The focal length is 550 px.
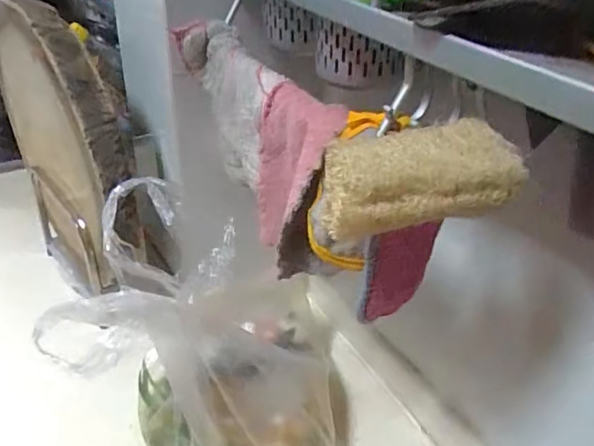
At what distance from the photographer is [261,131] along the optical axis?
1.542 ft

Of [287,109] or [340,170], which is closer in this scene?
[340,170]

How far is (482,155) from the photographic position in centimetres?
30.0

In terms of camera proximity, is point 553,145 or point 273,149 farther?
point 273,149

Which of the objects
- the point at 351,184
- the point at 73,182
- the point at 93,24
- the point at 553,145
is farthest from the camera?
the point at 93,24

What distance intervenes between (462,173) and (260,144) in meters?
0.21

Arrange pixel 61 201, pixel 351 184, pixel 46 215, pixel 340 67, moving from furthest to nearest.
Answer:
pixel 46 215
pixel 61 201
pixel 340 67
pixel 351 184

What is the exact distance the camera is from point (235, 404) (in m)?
0.54

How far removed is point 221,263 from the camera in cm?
59.2

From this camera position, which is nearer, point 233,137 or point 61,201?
point 233,137

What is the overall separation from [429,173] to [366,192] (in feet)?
0.12

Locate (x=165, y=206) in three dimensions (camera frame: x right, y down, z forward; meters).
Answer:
(-0.139, -0.017, 0.586)

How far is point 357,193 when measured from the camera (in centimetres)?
28.1

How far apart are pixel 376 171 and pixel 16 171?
108.3 cm

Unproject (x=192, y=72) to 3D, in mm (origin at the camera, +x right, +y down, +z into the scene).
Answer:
(-106, -153, 560)

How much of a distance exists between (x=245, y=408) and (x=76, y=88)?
0.39m

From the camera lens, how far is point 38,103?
2.311ft

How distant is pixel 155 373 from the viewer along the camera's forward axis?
618mm

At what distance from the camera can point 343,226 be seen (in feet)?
0.96

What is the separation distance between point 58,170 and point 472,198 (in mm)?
612

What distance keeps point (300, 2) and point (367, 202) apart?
0.25 m

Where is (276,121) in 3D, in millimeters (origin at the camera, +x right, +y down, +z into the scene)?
(-17, -83, 451)

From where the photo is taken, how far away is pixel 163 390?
61.9cm
